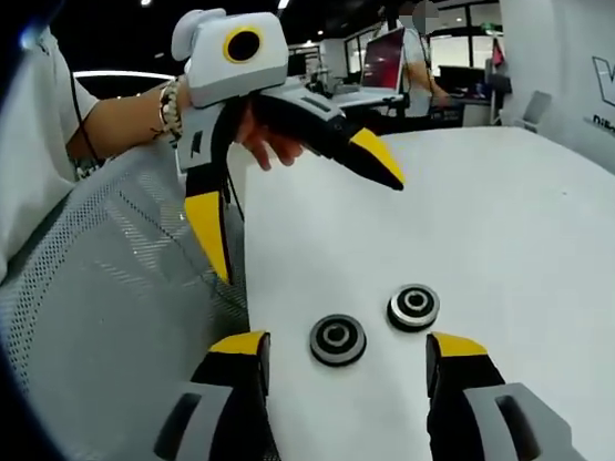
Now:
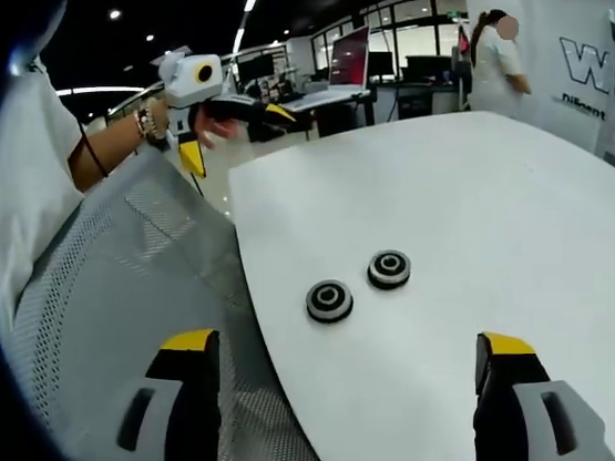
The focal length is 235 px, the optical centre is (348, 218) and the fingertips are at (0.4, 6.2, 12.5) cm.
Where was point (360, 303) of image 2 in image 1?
[374, 345]
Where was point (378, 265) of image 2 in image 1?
[401, 302]
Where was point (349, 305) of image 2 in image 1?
[361, 348]
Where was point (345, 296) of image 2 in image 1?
[357, 337]
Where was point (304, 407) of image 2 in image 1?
[294, 452]
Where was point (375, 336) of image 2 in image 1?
[387, 383]
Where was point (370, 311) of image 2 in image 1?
[386, 356]
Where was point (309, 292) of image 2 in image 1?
[315, 326]
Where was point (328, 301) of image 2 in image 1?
[336, 343]
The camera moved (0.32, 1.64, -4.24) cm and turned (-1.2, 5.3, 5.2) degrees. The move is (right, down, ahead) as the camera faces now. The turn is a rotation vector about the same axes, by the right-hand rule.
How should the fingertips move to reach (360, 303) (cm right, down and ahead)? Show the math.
In image 1: (374, 345)
Lens distortion: too large to triangulate
Depth by eye ≈ 21.8 cm
Right of the camera ≈ 1.2 cm
Down from the camera ≈ 8.3 cm
Offset = (right, down, depth) − fingertips = (1.2, 8.3, 21.8) − (0.4, 6.2, 12.5) = (0.8, 2.1, 9.3) cm
Is that point where the fingertips would close? no
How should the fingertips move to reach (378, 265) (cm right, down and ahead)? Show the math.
In image 1: (401, 302)
Lens distortion: too large to triangulate
Depth by eye ≈ 23.3 cm
Right of the camera = (x − centre x) × depth / focal length = (378 − 348) × 23.3 / 235 = 3.0 cm
Down from the camera = (y − centre y) × depth / focal length = (265 − 218) × 23.3 / 235 = 4.7 cm
Offset = (right, down, depth) − fingertips = (3.0, 4.7, 23.3) − (0.4, 6.2, 12.5) = (2.6, -1.5, 10.8) cm
Is that point where the fingertips would close? no
